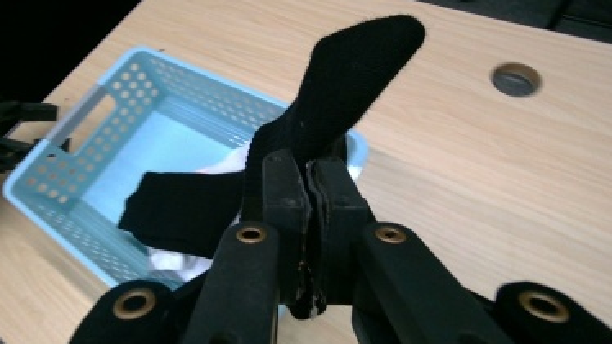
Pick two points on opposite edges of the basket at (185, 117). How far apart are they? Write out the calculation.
Physical span ≈ 21.0 cm
Edge pixels: (77, 258), (192, 66)
Span in the image = sqrt((192 - 77)^2 + (258 - 66)^2) = 224 px
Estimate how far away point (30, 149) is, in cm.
39.1
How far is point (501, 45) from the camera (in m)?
0.414
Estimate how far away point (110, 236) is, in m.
0.384
